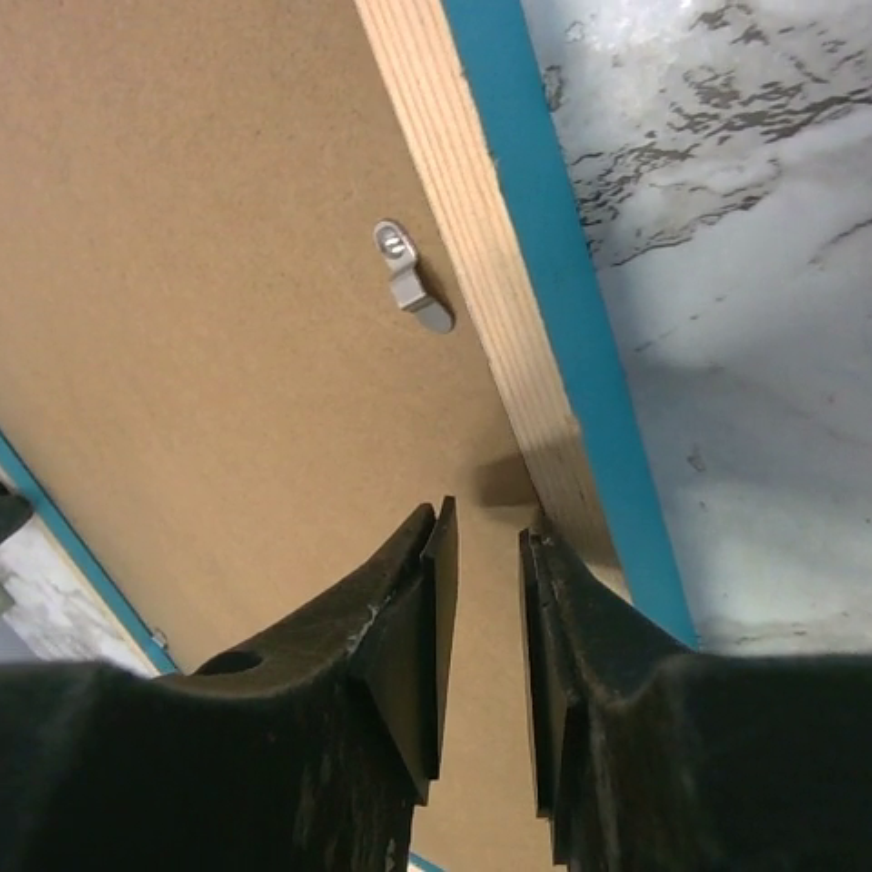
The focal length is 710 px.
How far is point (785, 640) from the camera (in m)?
0.160
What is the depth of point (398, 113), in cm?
11.1
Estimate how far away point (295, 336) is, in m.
0.167
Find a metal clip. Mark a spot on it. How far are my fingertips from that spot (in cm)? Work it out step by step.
Where the fingertips would meet: pixel (486, 534), depth ≈ 14.9 cm
Metal clip: pixel (393, 240), depth ≈ 13.5 cm
Ahead = object depth - fingertip depth = 13.5 - 14.9 = -1.4 cm
Right of the fingertips ≈ -1.7 cm
Down from the fingertips ≈ -5.8 cm
Distance = √(ahead² + right² + down²) = √((-1.4)² + (-1.7)² + (-5.8)²) = 6.2 cm
